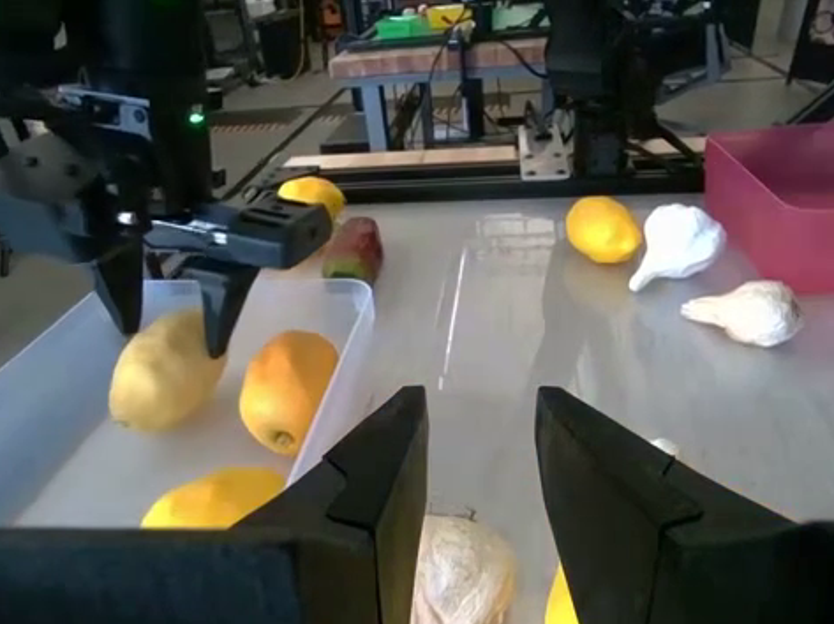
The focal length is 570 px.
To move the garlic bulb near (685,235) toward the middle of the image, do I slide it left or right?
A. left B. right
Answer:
A.
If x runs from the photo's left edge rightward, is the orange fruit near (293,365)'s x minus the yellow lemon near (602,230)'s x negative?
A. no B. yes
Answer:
B.
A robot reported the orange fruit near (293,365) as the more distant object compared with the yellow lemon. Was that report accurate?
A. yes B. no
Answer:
B.
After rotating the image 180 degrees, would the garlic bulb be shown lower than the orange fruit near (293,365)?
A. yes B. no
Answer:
A.
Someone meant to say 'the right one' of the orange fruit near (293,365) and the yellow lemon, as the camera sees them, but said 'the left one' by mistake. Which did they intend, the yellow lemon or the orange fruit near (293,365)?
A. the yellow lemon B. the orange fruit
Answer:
A.
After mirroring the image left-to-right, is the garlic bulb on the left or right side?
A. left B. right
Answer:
A.
